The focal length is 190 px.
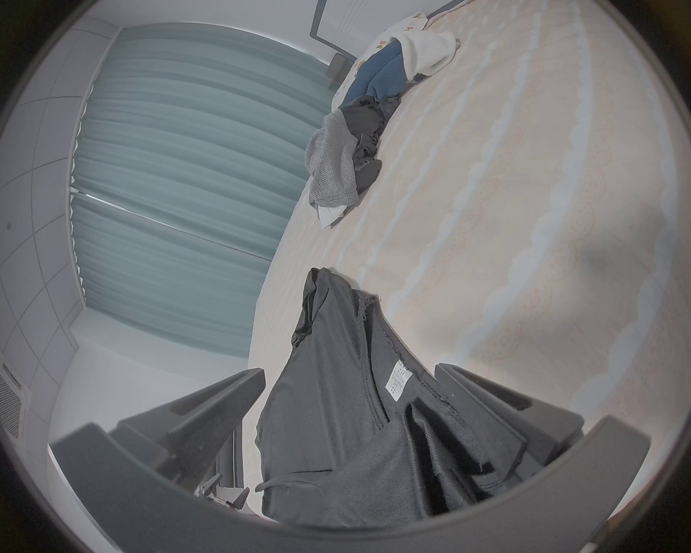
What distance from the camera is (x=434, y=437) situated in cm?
9.3

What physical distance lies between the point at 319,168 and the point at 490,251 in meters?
0.284

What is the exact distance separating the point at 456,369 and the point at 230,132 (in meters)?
1.776

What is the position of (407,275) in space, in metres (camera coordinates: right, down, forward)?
(0.061, -0.001, 0.178)

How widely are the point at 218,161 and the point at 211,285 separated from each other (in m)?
1.218

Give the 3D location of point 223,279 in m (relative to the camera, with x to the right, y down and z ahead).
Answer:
(-1.256, 0.029, 1.724)

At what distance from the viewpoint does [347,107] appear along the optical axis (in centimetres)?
29.7

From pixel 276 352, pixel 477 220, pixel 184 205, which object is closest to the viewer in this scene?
pixel 477 220

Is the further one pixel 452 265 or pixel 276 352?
pixel 276 352

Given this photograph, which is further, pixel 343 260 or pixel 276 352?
pixel 276 352

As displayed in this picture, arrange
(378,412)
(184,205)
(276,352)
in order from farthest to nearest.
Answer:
1. (184,205)
2. (276,352)
3. (378,412)

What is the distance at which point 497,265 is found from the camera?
0.345 feet

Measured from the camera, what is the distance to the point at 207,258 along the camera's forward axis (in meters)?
1.553

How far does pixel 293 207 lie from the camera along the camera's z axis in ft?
5.048

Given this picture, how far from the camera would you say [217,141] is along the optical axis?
1.070 meters

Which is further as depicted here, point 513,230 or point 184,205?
point 184,205

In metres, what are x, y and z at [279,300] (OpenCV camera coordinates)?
(-0.248, 0.088, 0.683)

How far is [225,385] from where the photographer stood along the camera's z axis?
0.061m

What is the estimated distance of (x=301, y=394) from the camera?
0.288 meters

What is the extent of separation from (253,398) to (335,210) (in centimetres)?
32.4

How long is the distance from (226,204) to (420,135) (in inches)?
64.61

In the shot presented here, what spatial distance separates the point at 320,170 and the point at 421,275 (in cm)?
24.7

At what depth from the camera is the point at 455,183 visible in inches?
5.96
